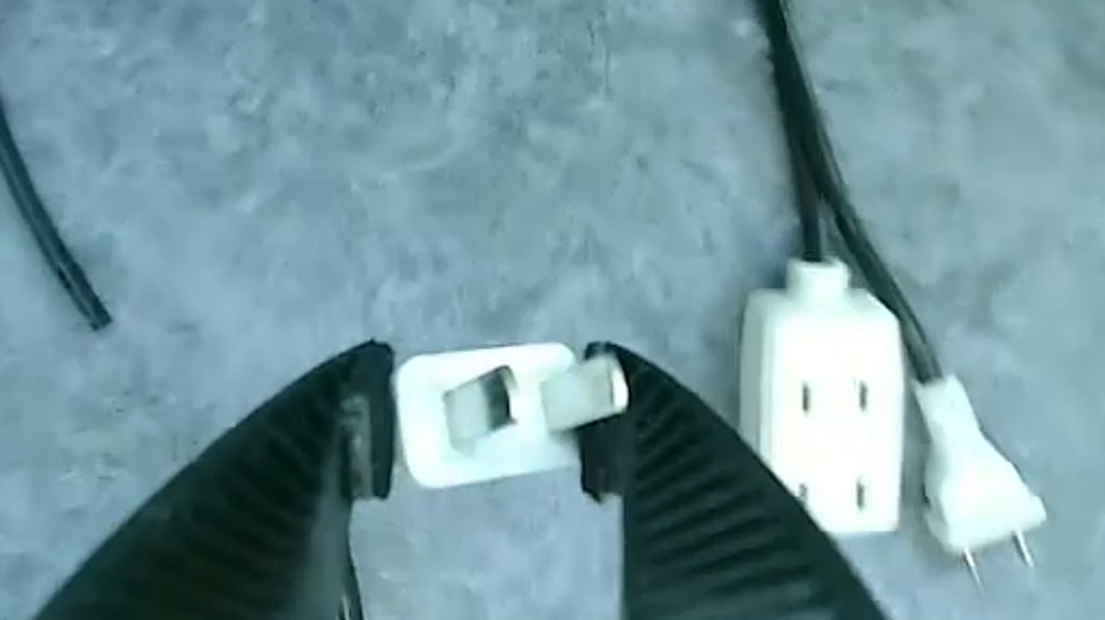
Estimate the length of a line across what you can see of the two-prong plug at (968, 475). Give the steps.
Real size ≈ 2.0 cm
Endpoints: (927, 504), (1002, 453)
Apparent size = √((1002 - 927)² + (504 - 453)²) = 91 px
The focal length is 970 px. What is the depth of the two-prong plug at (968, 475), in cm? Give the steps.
Depth = focal length × real size / apparent size = 970 × 2.0 / 91 = 21.3 cm
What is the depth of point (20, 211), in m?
0.199
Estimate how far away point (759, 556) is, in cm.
9.0
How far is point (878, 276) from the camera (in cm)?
21.3
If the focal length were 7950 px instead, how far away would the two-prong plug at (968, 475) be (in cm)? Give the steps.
Depth = focal length × real size / apparent size = 7950 × 2.0 / 91 = 174.7 cm
